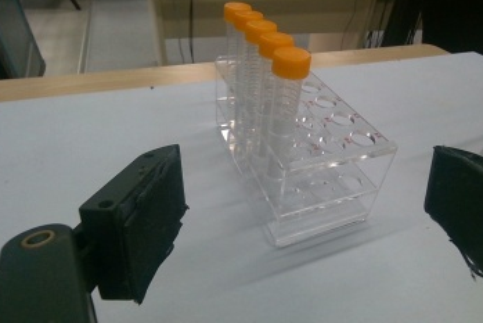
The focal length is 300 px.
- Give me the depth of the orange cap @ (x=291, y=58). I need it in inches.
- About 6.2 inches.
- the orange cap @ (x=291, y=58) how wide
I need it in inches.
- About 0.8 inches.
